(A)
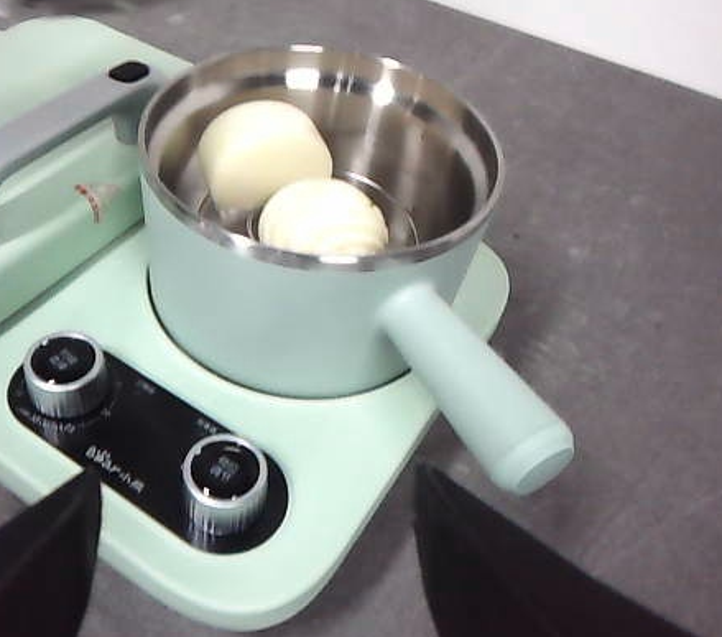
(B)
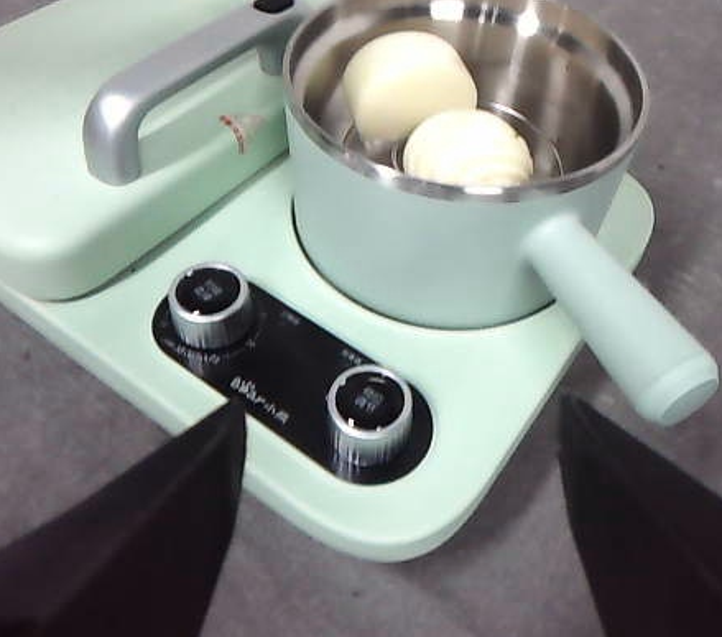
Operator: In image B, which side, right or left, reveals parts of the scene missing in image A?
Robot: left
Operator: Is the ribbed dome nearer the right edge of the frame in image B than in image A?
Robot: yes
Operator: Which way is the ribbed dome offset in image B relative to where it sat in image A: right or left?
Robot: right
